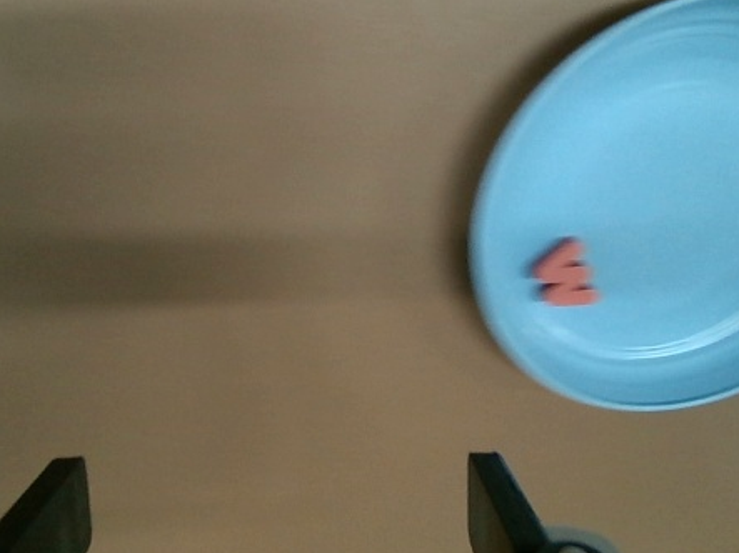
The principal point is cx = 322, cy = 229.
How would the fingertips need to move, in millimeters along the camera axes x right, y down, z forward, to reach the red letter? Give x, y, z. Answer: (124, -40, 138)
